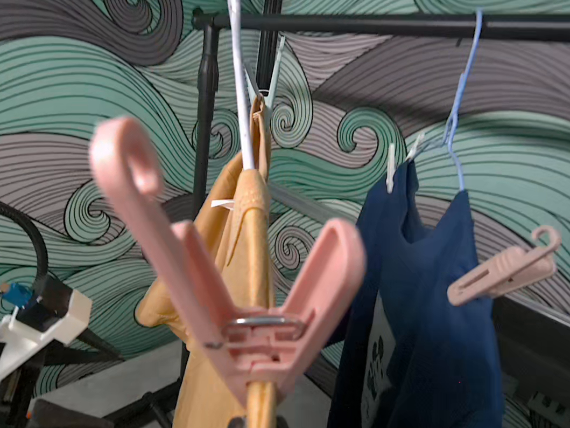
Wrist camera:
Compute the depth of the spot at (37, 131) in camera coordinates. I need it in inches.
roughly 23.0 inches

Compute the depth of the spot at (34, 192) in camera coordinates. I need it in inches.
roughly 23.9 inches

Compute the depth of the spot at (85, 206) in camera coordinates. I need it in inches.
roughly 26.8 inches

